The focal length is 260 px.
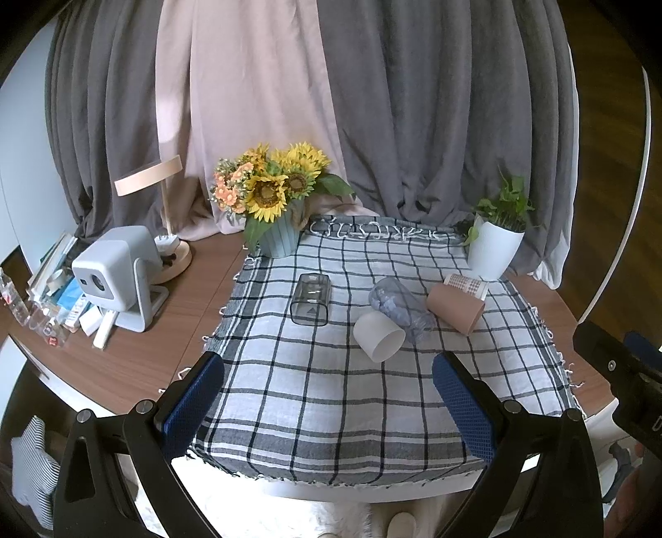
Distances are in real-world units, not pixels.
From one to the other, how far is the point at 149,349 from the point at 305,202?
0.476 meters

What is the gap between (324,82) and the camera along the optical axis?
517 millimetres

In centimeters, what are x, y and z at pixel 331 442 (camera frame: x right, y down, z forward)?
(0.4, 21.5, 29.1)

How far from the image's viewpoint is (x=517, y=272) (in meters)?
0.588

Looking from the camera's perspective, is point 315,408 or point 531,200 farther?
point 531,200

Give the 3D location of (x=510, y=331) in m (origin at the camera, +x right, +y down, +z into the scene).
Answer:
(0.387, 0.106, 0.431)

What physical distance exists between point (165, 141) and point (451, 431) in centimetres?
91.3

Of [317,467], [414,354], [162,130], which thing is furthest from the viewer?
[162,130]

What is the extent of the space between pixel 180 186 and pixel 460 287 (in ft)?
2.670

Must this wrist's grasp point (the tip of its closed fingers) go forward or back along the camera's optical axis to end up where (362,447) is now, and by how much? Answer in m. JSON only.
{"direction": "forward", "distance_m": 0.153}

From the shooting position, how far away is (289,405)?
0.334 metres

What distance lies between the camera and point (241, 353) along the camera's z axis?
0.403 metres

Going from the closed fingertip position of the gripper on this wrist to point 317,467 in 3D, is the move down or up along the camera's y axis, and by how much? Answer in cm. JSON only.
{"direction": "down", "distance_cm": 20.4}

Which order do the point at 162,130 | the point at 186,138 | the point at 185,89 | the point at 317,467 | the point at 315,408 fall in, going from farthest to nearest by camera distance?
the point at 186,138 → the point at 162,130 → the point at 185,89 → the point at 315,408 → the point at 317,467

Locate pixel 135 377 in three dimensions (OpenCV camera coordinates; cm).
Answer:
(-35.0, 17.6, 34.0)

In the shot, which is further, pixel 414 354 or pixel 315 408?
pixel 414 354

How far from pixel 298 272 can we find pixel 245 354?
241mm

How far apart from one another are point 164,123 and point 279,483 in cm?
84.5

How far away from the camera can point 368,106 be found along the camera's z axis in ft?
1.603

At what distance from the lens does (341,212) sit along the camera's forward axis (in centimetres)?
72.7

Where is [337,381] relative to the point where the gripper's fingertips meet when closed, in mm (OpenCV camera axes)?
(15, 119, 237)

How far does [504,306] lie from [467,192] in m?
0.362

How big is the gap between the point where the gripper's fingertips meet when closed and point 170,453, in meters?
0.093

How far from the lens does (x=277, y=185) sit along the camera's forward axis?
0.441 m

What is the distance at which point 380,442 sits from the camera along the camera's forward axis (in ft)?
0.948

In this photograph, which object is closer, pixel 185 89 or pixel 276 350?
pixel 276 350

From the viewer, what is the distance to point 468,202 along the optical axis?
0.671m
